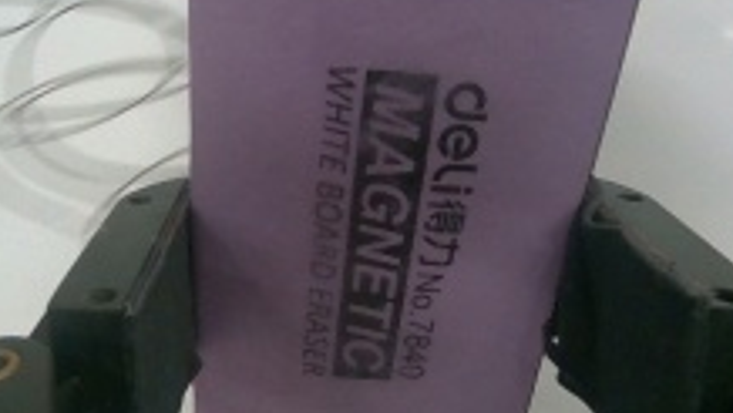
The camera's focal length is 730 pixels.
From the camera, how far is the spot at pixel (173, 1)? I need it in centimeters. 17.5
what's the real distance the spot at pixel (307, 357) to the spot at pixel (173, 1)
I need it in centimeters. 11.3
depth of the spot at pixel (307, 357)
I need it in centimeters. 9.5
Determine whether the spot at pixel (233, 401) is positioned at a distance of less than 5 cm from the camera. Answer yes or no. No.
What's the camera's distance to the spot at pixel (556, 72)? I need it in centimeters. 8.2
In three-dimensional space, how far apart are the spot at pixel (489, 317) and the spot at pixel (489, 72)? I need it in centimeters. 3.1
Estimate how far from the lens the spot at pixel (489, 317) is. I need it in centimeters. 9.3
